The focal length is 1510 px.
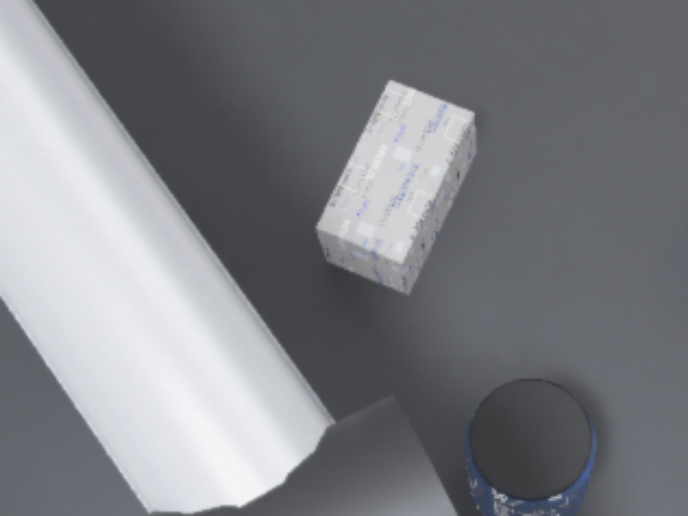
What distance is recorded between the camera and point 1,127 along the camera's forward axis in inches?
22.94

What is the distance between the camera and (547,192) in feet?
3.76

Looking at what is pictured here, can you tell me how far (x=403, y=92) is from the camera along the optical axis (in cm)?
110.6

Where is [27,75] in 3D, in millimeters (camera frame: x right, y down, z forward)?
(-122, -70, 593)

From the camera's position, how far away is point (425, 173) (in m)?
1.08

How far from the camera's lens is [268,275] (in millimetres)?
1146

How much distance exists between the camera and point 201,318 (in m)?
0.56

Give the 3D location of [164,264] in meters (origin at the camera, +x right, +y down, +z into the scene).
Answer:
(-0.067, 0.003, 0.570)

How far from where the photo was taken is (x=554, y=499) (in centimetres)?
94.8

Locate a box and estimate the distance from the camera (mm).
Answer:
(397,186), 1081 mm

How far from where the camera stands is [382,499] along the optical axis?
52.6cm
